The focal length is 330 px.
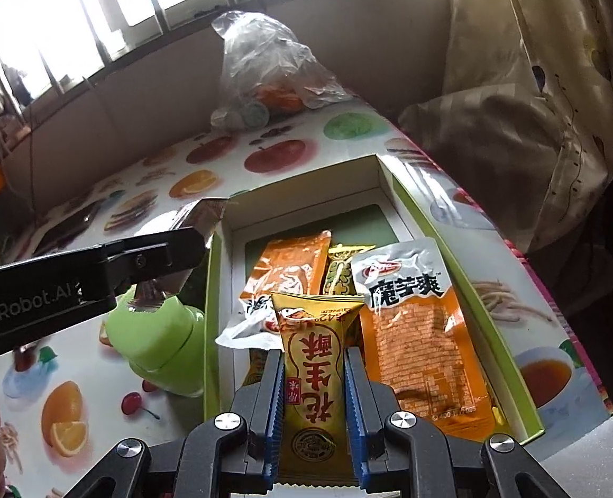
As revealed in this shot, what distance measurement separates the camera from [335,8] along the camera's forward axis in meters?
0.50

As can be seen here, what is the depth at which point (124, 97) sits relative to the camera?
54.2cm

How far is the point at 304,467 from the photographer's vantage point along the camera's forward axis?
0.09 meters

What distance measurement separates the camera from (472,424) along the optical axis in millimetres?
110

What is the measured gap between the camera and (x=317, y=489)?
129mm

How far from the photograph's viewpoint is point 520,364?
0.469 ft

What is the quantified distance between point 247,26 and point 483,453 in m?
0.52

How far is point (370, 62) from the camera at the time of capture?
57.3 centimetres

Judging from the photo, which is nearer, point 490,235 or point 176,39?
point 490,235

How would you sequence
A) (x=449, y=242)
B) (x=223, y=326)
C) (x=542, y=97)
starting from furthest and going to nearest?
1. (x=542, y=97)
2. (x=449, y=242)
3. (x=223, y=326)

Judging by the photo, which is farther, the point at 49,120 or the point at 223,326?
the point at 49,120

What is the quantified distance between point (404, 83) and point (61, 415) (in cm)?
76.4

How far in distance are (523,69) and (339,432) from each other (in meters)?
0.65

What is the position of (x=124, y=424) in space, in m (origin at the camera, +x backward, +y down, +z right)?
(-0.181, 0.122, -0.131)

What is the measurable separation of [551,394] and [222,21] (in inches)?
22.73

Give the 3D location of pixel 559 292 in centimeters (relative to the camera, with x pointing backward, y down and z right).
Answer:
(-49.1, 7.5, 49.3)

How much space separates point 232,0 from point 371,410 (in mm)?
678

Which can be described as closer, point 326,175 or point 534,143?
point 326,175

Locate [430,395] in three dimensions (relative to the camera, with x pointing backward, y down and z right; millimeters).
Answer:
(-124, 63, 54)

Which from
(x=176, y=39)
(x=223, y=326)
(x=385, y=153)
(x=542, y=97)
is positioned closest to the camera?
(x=223, y=326)

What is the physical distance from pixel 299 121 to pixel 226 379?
0.41 metres

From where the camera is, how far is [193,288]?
0.708ft

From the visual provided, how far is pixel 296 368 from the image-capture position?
4.01 inches
